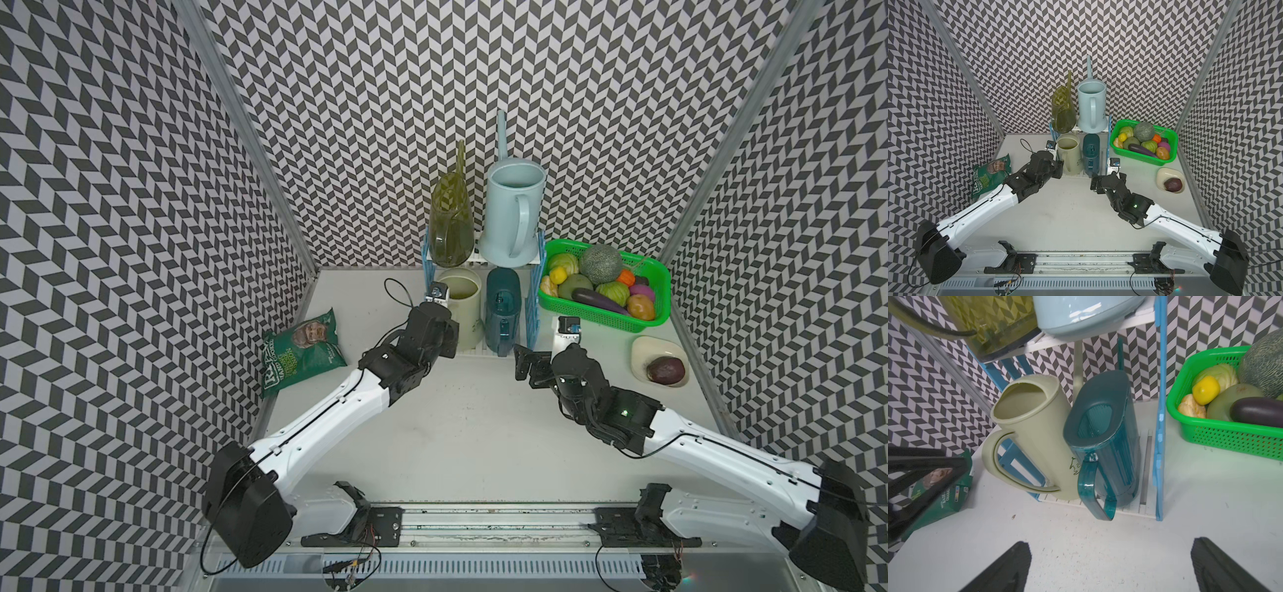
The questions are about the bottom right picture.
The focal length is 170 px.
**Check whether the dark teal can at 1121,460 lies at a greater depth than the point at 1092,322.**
yep

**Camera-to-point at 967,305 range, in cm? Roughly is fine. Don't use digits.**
twenty centimetres

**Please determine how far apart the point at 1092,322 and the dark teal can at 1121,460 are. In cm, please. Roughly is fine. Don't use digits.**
sixteen centimetres

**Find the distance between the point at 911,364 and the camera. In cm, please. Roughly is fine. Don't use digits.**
fifty-six centimetres

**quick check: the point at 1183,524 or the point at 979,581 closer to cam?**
the point at 979,581

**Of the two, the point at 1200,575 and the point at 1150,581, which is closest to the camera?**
the point at 1200,575

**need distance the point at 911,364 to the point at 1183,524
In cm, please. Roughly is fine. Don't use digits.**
eighty-five centimetres

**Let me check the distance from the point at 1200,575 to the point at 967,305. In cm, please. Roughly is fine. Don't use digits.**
thirty-one centimetres

